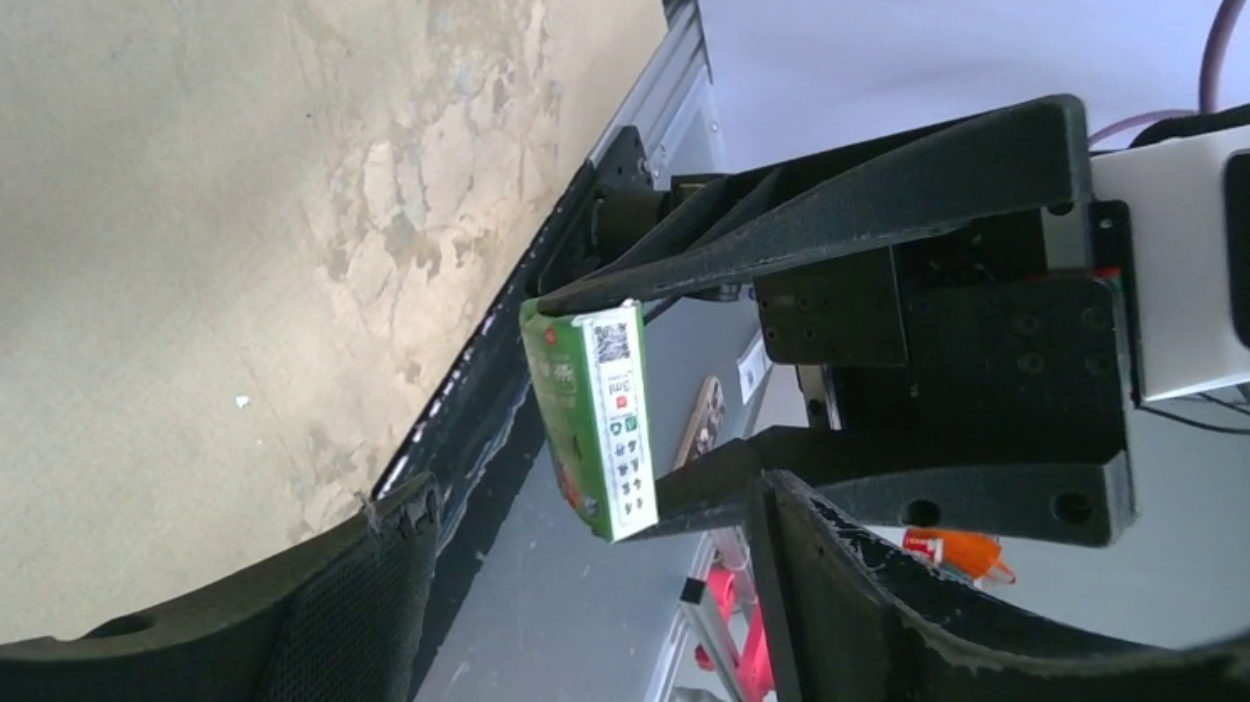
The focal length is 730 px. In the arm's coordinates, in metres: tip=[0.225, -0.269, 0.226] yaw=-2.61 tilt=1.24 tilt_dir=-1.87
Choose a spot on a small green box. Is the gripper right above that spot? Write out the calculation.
Small green box: at (583, 347)
Where the gripper would land: (23, 394)
Error right in the image ~ 0.016 m
Error up in the image ~ 0.027 m
Image right, in the arm's axes = (cos(yaw), sin(yaw)) = (cos(-2.61), sin(-2.61)) = (-0.862, -0.507)
Image up, in the arm's axes = (-sin(yaw), cos(yaw)) = (0.507, -0.862)
Move = error right * image right + error up * image up = 0.016 * (-0.862, -0.507) + 0.027 * (0.507, -0.862) = (0.000, -0.031) m
New position = tip + move = (0.225, -0.269) + (0.000, -0.031) = (0.225, -0.300) m
Length of the move = sqrt(0.000**2 + (-0.031)**2) = 0.031 m
Lined up (within 0.02 m)? 0.031 >= 0.02, so no
